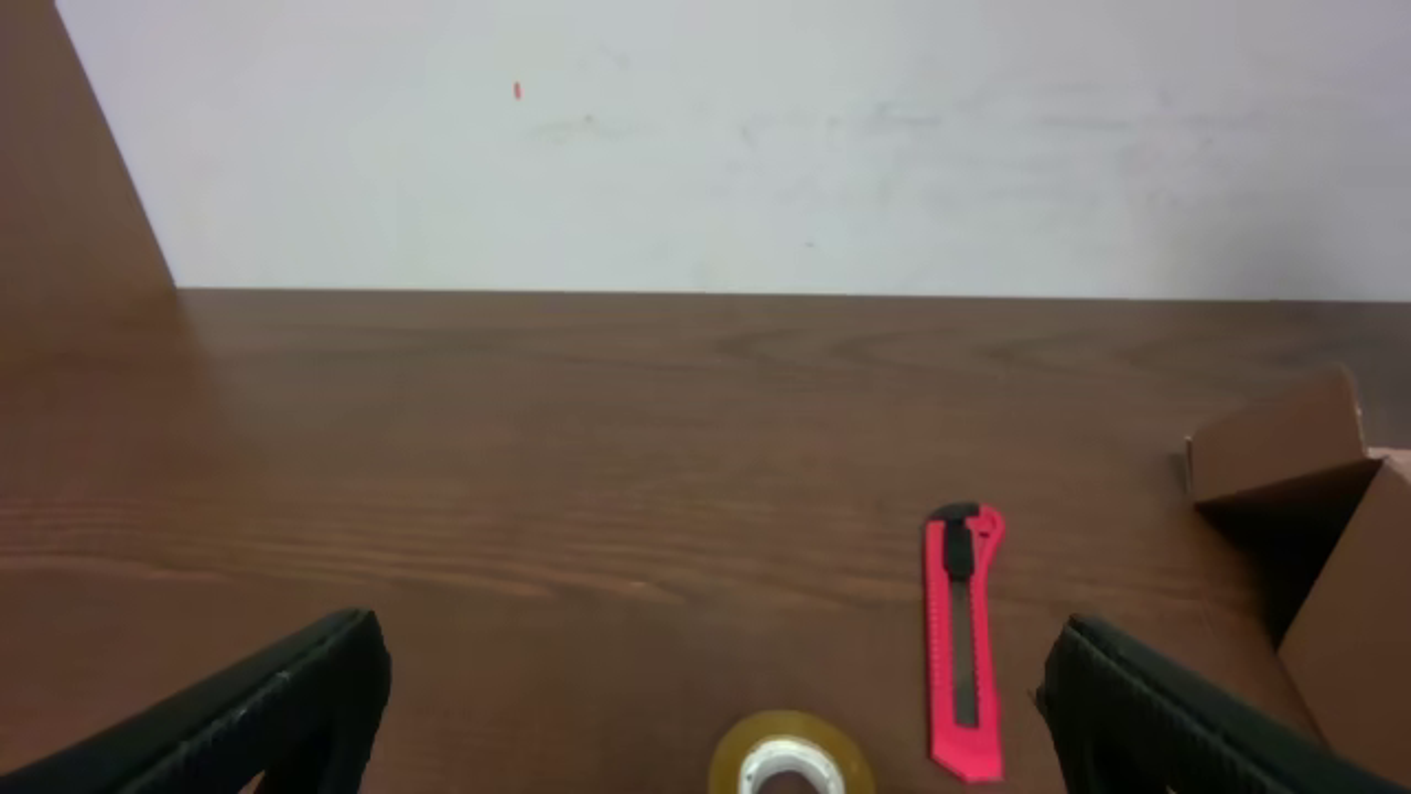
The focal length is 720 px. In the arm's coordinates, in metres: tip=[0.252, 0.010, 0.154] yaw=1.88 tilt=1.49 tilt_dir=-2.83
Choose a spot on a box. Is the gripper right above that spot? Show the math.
Box: pixel (1301, 492)
Going straight down, the gripper lands: below the picture
Error right in the picture ≈ 0.242 m
Error up in the picture ≈ 0.168 m
Picture right, in the arm's axes = (cos(yaw), sin(yaw)) = (cos(1.88), sin(1.88)) = (-0.304, 0.953)
Picture up, in the arm's axes = (-sin(yaw), cos(yaw)) = (-0.953, -0.304)
Move = error right × picture right + error up × picture up = 0.242 × (-0.304, 0.953) + 0.168 × (-0.953, -0.304) = (-0.234, 0.180) m
Goal = tip + move = (0.252, 0.010) + (-0.234, 0.180) = (0.018, 0.190) m
Length of the move = √((-0.234)² + 0.180²) = 0.295 m
Lined up (within 0.02 m)? 0.295 ≥ 0.02, so no
